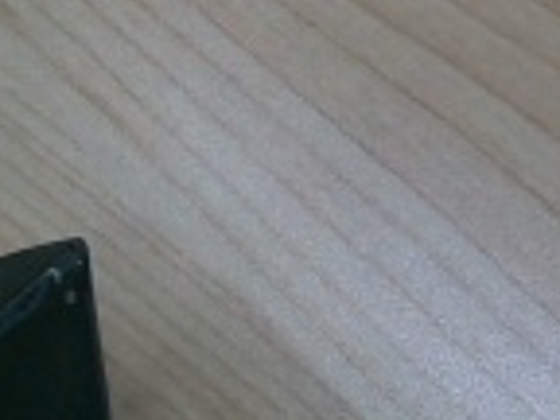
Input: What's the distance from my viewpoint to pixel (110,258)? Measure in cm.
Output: 11.3
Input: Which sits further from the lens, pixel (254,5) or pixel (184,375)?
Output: pixel (254,5)
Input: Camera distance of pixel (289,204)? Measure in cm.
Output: 11.2
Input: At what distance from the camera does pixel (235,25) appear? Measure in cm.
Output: 12.7
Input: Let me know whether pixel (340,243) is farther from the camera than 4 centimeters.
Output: Yes.
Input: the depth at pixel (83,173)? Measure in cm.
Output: 11.9
